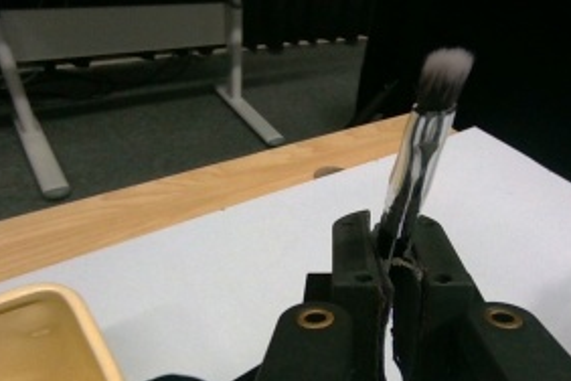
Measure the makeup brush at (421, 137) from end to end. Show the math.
True size ≈ 4.1 cm
Opposite edges: (381, 255), (453, 48)
Size in pixels = √((453 − 381)² + (255 − 48)²) = 219 px
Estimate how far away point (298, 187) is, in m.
0.458
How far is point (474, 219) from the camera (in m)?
0.465
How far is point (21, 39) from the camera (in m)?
1.311
